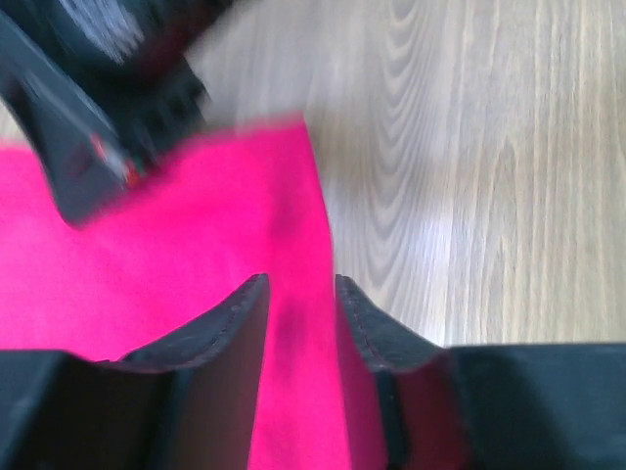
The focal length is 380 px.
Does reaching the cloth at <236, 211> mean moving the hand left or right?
left
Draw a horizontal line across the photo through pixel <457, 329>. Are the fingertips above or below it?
above
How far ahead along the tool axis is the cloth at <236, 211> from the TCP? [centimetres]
7.4 centimetres
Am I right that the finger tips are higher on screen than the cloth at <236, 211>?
no
